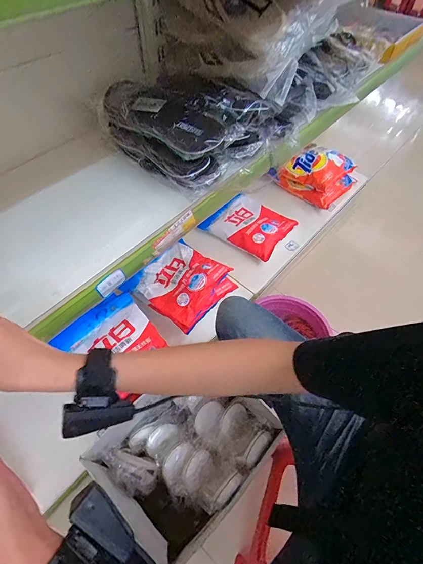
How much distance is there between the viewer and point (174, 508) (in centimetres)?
69.8

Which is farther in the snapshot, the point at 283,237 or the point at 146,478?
the point at 283,237

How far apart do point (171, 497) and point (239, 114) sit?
2.680ft

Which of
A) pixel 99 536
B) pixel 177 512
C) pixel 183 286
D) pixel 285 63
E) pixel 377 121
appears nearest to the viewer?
pixel 99 536

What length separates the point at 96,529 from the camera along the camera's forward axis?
282mm

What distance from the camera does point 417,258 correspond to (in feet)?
5.216

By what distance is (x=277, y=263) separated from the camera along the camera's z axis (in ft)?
3.657

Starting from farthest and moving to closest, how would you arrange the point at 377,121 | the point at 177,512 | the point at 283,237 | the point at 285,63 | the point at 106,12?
the point at 377,121, the point at 283,237, the point at 177,512, the point at 106,12, the point at 285,63

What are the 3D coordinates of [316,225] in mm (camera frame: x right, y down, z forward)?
(408, -220, 1195)

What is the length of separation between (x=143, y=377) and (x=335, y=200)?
114.3cm

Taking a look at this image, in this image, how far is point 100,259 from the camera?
55.4 centimetres

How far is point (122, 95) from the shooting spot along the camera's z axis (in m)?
0.583

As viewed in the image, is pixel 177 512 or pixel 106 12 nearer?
pixel 106 12

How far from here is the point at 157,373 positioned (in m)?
0.321

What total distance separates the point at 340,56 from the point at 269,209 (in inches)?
21.34

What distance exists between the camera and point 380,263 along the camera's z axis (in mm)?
1636

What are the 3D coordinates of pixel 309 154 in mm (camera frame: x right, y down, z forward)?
(383, -500, 1210)

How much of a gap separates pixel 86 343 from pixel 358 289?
4.352 ft

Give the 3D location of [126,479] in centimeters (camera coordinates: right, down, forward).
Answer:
(-18.3, 42.5, 66.8)

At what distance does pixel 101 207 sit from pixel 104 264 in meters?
0.101

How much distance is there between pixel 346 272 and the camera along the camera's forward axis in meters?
1.581

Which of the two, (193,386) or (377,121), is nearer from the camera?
(193,386)

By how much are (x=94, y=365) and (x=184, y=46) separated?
26.17 inches
